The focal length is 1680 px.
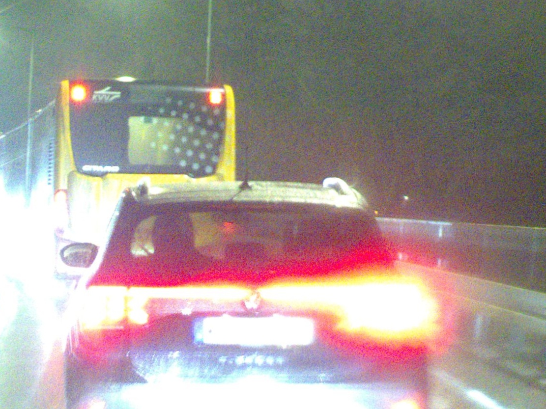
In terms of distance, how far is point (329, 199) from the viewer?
737cm

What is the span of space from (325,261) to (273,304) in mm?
283

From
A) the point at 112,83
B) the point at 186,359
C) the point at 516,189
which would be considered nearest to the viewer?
the point at 186,359

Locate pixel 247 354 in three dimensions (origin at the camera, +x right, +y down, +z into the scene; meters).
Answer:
(-0.10, 0.62, 7.01)

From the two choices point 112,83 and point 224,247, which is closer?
point 224,247

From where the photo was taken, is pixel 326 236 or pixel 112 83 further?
pixel 112 83

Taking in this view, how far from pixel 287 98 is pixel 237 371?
116cm

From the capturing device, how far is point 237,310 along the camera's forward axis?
277 inches

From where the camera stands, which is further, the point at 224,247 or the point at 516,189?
the point at 516,189

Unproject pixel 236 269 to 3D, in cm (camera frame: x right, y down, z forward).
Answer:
(-15, 27, 700)

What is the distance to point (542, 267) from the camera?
79.3 feet

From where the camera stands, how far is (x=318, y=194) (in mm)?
7571

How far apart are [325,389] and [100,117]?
15.8 metres

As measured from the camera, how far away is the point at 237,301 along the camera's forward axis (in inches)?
278

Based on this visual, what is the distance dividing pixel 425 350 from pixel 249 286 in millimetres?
812

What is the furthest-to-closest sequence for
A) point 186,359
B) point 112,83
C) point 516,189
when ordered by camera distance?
point 516,189
point 112,83
point 186,359

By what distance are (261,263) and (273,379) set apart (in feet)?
1.59

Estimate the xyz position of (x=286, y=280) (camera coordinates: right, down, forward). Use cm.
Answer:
(6, 32, 708)

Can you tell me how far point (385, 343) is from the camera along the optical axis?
701cm

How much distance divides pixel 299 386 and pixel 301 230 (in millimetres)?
663

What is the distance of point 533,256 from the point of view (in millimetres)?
24529

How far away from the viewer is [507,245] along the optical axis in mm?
25680

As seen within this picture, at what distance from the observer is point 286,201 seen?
720 centimetres
